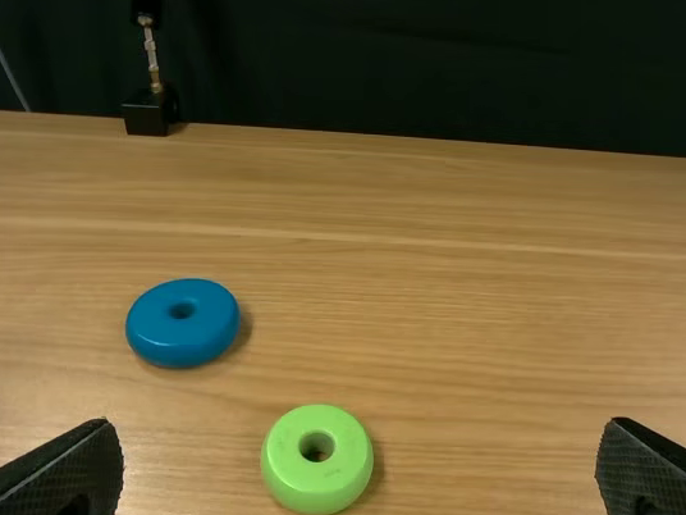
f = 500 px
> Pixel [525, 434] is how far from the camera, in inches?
about 10.6 inches
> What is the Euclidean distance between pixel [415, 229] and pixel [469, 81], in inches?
about 13.0 inches
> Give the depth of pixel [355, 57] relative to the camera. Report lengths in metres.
about 0.664 metres
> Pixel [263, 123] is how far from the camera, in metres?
about 0.724 metres
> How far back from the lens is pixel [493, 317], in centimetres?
about 34.7 centimetres
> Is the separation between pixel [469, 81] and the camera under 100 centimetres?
yes
